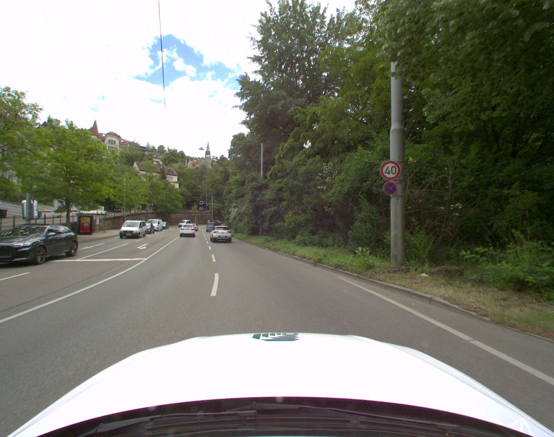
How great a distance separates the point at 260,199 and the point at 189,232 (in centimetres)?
1450

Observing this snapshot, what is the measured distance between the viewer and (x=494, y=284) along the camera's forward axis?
5.84m

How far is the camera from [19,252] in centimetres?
1123

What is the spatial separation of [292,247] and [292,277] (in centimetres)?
639

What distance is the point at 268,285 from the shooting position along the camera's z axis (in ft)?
24.3

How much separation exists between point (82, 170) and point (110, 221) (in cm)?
2408

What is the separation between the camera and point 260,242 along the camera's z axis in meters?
21.6

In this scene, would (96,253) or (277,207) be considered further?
(277,207)

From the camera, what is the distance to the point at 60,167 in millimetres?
21494

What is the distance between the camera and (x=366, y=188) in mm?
11738

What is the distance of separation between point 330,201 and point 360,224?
3.05 metres

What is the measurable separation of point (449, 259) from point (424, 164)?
3.75m

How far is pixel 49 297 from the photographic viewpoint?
6460 mm

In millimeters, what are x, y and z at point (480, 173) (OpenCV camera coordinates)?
(7588, -1633, 10684)

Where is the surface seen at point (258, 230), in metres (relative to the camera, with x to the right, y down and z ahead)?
(-1.96, 1.31, 29.61)

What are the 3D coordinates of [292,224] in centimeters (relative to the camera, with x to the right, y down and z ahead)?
(95, 39, 1728)

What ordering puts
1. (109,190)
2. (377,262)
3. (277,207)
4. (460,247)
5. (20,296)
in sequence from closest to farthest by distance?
(20,296)
(377,262)
(460,247)
(277,207)
(109,190)

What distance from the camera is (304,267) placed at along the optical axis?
10477 millimetres

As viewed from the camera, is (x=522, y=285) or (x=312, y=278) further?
(x=312, y=278)

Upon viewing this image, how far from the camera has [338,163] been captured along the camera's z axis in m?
16.9

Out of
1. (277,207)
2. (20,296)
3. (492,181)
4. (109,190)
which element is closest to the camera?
(20,296)

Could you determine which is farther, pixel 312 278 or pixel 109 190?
pixel 109 190

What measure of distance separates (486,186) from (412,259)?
484 centimetres
